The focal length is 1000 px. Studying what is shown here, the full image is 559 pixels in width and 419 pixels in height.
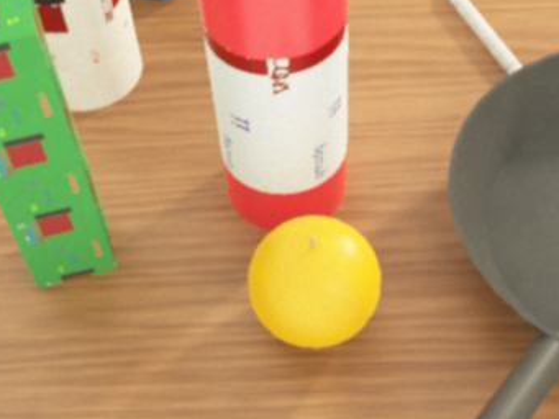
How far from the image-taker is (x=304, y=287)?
20.56 inches

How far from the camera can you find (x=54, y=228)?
1.847 ft

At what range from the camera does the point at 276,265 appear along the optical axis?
20.89 inches

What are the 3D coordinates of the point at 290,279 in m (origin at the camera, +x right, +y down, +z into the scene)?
(0.006, 0.037, 0.525)

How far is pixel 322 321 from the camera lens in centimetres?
52.6

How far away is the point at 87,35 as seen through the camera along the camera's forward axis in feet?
2.093

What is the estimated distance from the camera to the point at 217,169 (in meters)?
0.653

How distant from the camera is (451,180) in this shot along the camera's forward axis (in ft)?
1.907

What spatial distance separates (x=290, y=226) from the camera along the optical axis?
0.545 metres

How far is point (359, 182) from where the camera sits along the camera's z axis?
2.102ft
